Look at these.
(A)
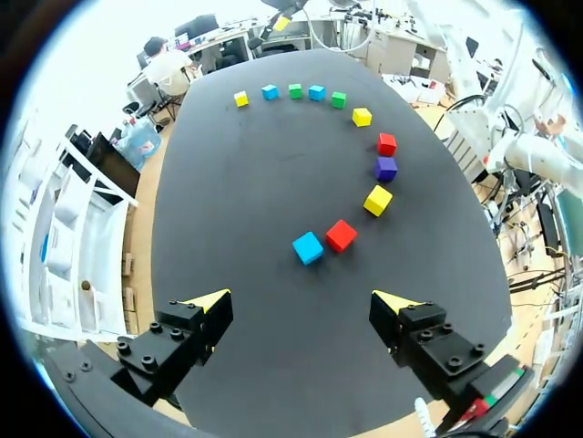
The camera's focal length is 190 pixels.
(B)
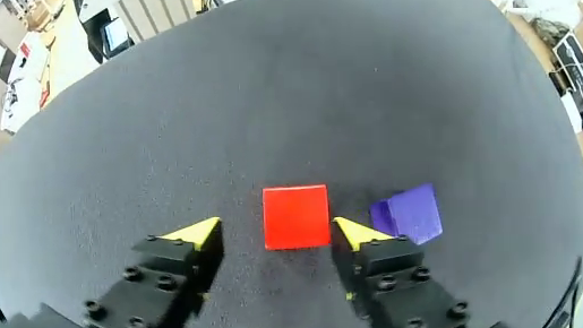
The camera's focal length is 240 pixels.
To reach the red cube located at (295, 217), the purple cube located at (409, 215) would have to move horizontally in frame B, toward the left.
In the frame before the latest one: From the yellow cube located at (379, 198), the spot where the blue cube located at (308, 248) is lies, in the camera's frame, 10.6 centimeters left, 6.9 centimeters down and 2.0 centimeters back.
